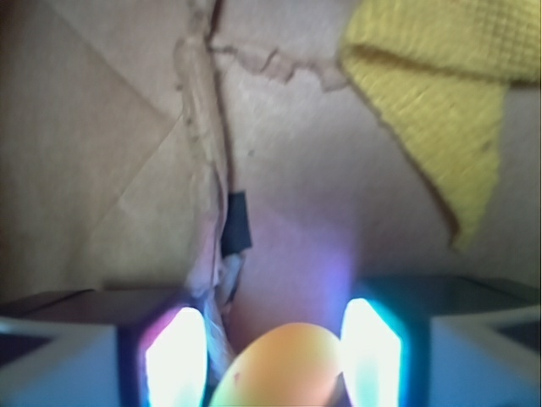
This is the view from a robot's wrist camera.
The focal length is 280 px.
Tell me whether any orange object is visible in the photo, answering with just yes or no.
Yes

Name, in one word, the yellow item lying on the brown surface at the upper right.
Cloth

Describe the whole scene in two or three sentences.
The view looks onto a creased, torn brown surface that resembles paper or cardboard, with a yellow textured cloth at the upper right and a small dark patch near the middle. At the bottom, a smooth, rounded orange-yellow object sits between two gripper fingers, whose tips are brightly lit. The image is somewhat blurry, with a purple-blue glow near the fingers.

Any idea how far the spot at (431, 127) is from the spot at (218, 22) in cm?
roughly 5.9 centimetres

